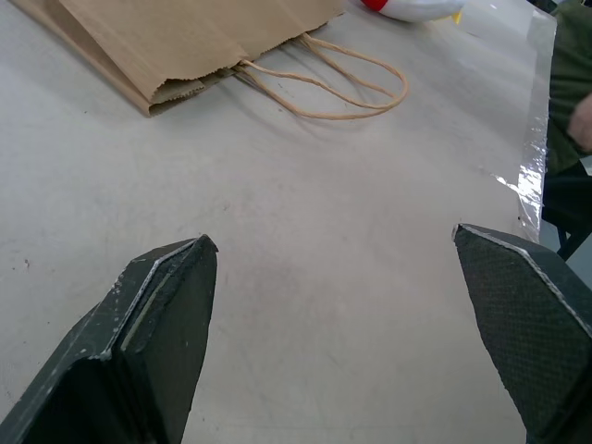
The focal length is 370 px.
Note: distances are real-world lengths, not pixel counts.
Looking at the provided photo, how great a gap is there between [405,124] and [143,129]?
17.4 cm

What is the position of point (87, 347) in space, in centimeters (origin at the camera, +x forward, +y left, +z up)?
(5.6, 3.2, -1.9)

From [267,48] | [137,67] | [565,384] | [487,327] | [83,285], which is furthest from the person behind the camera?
[267,48]

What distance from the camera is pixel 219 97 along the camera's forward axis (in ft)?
0.657

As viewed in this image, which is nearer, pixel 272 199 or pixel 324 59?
pixel 272 199

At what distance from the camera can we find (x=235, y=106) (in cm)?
20.1

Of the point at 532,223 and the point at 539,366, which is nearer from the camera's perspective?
the point at 539,366

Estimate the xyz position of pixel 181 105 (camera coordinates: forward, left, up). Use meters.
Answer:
(0.185, 0.058, 0.060)

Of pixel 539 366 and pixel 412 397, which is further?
pixel 412 397

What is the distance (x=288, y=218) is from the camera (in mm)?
170

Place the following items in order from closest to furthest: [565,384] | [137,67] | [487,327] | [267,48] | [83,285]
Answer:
[565,384], [487,327], [83,285], [137,67], [267,48]

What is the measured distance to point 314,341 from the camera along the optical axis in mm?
140

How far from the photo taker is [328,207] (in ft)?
0.601

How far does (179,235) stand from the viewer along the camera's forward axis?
0.145 m

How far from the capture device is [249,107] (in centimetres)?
20.5

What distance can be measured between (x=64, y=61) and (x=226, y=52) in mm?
84

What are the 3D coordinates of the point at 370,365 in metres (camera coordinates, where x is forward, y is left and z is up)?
(0.142, -0.029, -0.056)

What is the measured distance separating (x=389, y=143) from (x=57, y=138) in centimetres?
18.2

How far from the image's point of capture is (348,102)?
0.802 ft

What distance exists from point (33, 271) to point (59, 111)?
77mm

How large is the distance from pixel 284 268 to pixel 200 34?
14.6cm

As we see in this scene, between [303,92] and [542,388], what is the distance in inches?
8.10

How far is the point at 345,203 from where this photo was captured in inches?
7.46
